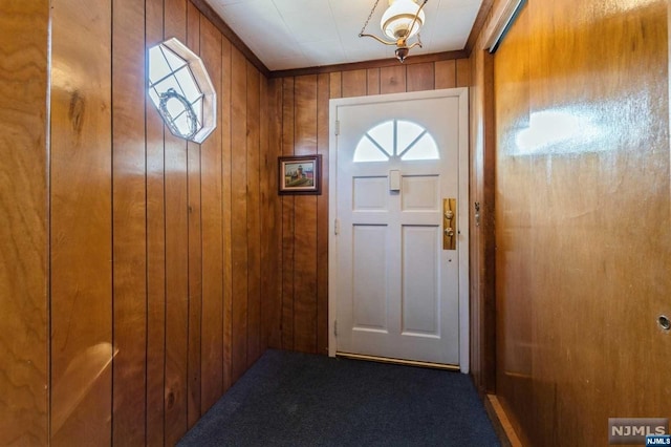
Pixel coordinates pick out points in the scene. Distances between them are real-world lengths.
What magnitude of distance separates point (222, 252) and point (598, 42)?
181 centimetres

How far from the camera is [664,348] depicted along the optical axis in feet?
1.92

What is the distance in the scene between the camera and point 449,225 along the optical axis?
2.00m

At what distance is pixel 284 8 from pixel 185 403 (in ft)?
7.02

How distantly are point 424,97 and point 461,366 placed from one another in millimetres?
1951

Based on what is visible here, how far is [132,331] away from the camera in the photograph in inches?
44.0

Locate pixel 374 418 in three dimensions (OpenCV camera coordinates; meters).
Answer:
(0.22, 1.08, 1.55)

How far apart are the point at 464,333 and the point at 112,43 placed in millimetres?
2439

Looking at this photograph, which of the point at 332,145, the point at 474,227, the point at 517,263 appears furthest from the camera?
the point at 332,145

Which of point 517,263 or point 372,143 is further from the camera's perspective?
point 372,143

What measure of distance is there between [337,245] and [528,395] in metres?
1.41

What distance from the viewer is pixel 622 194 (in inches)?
26.8

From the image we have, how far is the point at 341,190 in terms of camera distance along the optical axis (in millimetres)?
2176

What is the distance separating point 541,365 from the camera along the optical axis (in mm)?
1069

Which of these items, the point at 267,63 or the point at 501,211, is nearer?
the point at 501,211

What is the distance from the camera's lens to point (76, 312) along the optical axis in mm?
910

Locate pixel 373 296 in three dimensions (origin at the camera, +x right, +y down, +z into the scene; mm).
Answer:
(294, 560, 2148)

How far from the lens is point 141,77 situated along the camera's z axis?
1.14 m

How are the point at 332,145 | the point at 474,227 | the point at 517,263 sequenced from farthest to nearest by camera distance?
the point at 332,145 > the point at 474,227 > the point at 517,263

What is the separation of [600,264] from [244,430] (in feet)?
5.54

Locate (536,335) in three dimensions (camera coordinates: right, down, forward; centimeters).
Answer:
(80, 44, 111)

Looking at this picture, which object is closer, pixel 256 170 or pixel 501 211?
pixel 501 211

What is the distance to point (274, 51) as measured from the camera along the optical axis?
6.47ft
